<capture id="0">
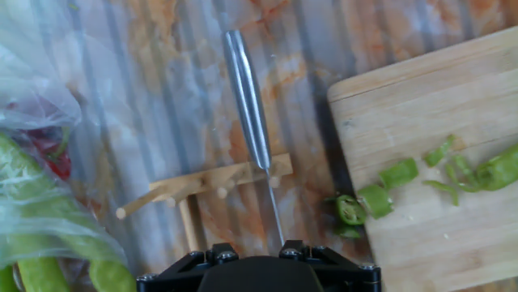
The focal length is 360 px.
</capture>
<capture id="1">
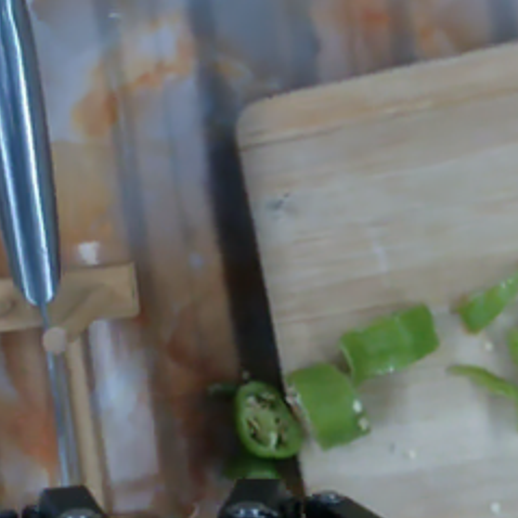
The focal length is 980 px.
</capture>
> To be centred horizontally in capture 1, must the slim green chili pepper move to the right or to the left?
left
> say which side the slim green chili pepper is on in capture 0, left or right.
right
